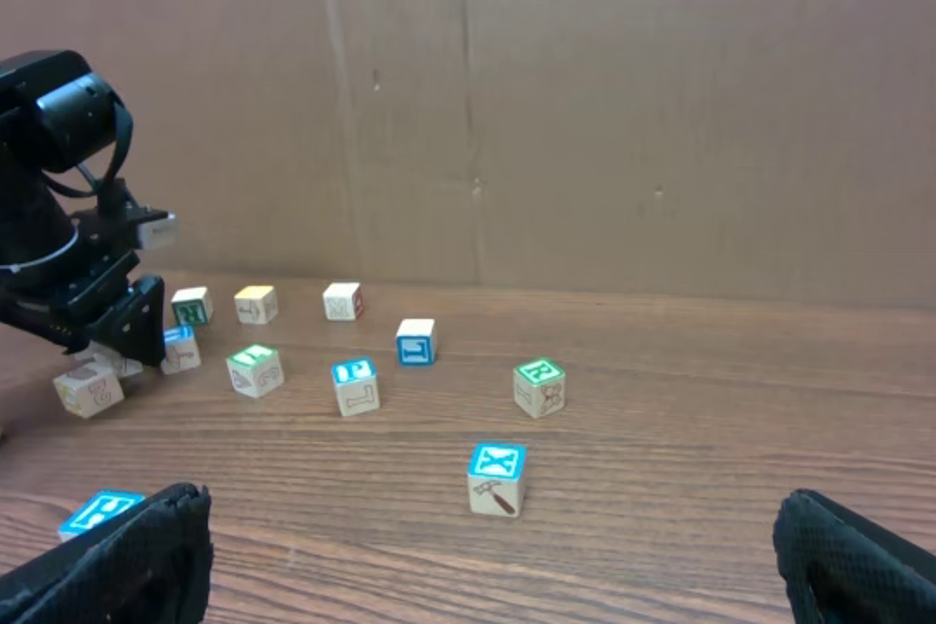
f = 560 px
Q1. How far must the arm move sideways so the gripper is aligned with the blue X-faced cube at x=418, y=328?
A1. left by 3.2 in

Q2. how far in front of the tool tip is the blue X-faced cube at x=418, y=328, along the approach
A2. around 14.5 in

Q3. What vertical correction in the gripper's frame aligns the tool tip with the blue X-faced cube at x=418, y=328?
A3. down by 5.8 in

